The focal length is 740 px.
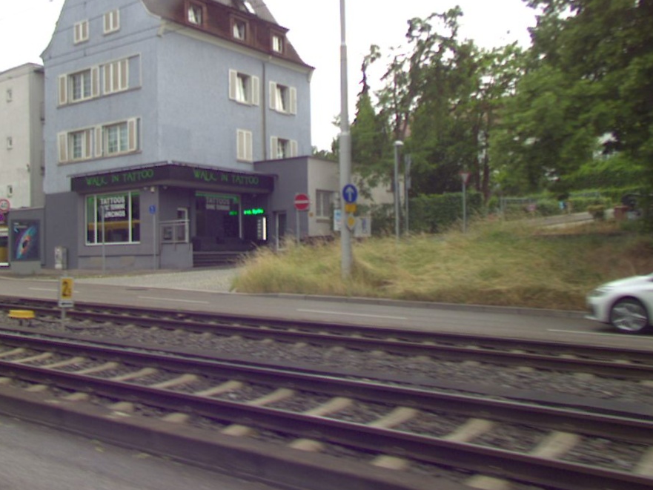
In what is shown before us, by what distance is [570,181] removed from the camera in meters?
21.3

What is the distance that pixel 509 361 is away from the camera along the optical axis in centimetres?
949

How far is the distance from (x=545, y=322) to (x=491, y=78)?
36.5 m

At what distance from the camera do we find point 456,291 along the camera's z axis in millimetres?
19872

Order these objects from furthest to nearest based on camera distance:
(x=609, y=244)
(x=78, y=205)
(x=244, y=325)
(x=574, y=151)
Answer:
(x=78, y=205)
(x=609, y=244)
(x=574, y=151)
(x=244, y=325)

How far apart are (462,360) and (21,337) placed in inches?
268

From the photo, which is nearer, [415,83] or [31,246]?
[31,246]

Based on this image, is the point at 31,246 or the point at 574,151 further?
the point at 31,246

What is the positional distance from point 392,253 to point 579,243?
5.58 m

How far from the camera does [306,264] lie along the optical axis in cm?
2647

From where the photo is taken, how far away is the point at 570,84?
21.6 m

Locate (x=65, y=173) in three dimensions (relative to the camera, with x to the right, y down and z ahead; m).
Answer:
(-13.78, -3.65, 37.57)

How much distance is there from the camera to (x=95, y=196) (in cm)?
3623

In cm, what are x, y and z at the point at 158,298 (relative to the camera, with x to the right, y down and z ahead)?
(-520, 161, 2247)

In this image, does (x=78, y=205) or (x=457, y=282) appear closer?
(x=457, y=282)

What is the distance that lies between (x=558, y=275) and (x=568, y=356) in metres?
9.83

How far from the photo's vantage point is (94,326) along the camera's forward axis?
13.2m

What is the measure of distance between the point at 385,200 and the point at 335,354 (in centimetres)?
3521

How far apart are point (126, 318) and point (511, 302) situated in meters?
9.93

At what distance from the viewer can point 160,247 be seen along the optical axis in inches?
1324

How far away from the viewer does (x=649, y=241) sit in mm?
21655

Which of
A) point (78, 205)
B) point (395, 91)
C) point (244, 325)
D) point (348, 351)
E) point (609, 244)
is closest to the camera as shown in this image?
point (348, 351)

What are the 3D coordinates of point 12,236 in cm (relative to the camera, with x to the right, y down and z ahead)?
(-1793, -46, 4014)
